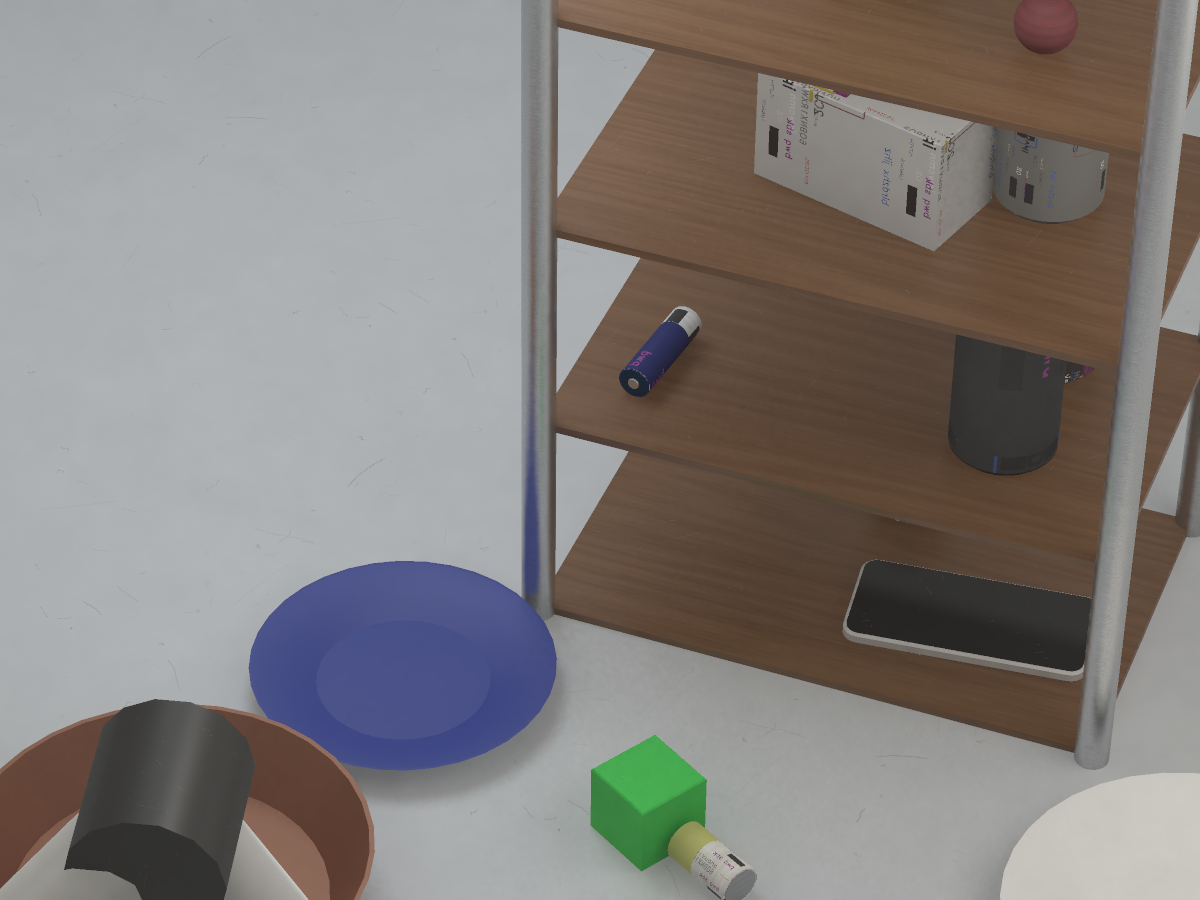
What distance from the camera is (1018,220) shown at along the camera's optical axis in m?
2.570

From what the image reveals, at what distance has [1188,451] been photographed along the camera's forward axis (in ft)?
9.102

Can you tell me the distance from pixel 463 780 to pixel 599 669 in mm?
128

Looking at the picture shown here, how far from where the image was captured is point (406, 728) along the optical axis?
2.667 metres

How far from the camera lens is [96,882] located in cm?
206.5

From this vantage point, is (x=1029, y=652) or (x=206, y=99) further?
(x=206, y=99)

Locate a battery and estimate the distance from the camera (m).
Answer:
[660,351], 2.678 m

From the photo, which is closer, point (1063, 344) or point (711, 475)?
point (1063, 344)

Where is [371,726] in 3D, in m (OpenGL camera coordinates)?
(-0.138, -0.167, -2.668)

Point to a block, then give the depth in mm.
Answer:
[645,800], 2559 mm

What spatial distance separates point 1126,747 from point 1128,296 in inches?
14.12

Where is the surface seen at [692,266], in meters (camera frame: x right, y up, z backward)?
(0.053, 0.106, -2.538)

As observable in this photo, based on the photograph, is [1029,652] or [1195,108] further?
[1195,108]

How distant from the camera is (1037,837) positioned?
2.577 metres

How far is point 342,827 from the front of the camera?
2.571 meters

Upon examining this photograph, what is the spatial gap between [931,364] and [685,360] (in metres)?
0.151

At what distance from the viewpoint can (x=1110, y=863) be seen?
101.69 inches

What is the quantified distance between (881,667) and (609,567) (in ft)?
0.624

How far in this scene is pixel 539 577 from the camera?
272.4cm
